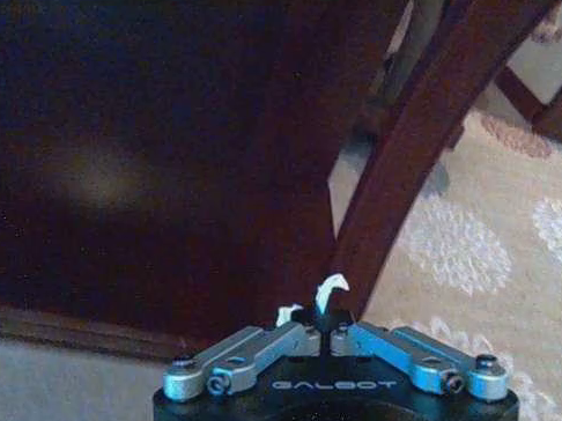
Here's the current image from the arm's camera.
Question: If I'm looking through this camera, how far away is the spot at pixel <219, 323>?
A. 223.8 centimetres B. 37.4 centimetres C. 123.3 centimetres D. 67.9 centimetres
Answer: D

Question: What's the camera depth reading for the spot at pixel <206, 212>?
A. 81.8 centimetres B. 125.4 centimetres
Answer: A

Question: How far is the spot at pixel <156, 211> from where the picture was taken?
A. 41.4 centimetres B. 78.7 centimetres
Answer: B

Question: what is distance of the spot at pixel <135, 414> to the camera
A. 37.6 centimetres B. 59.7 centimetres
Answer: B

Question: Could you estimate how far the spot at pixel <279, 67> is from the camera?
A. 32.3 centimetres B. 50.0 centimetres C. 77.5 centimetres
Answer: C

